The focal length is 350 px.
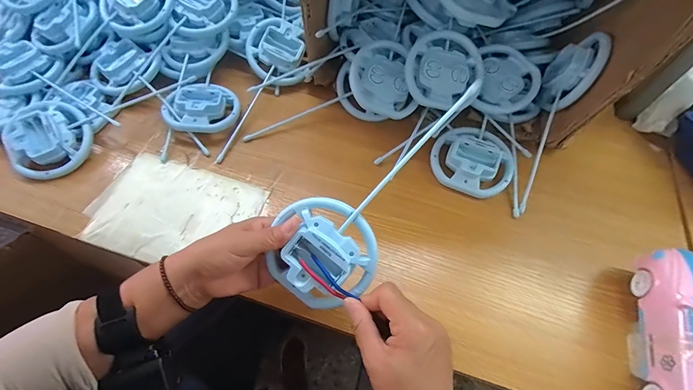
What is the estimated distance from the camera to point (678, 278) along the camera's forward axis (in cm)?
34.5

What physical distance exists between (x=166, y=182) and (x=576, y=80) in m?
0.54

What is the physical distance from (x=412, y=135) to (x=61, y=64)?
53.0cm

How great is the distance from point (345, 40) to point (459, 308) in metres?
0.40

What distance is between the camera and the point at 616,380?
0.35 meters

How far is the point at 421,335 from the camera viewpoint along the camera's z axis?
0.26m

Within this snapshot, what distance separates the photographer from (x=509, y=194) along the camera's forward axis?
46.4cm

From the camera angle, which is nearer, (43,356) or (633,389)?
(43,356)

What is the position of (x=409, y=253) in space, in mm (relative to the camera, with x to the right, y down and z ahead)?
(74, 70, 418)

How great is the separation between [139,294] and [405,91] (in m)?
0.39

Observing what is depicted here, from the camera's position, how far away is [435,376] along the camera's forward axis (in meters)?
0.26

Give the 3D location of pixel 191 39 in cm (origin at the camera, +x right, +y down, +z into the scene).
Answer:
(-23.8, -23.7, 52.9)

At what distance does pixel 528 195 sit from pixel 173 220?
1.459 feet

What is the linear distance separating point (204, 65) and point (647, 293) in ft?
2.03

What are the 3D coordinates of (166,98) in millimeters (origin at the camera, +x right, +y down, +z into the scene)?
(-262, -140, 499)

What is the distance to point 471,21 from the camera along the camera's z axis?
47.2 cm

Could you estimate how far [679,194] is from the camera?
1.599 ft

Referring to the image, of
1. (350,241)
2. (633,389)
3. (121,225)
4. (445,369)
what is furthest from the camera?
(121,225)

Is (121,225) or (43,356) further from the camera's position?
(121,225)

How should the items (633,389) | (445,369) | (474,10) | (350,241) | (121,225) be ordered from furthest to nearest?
(474,10), (121,225), (633,389), (350,241), (445,369)

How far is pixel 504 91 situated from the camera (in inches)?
19.25

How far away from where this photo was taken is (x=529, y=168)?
478mm

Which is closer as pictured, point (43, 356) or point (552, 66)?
point (43, 356)
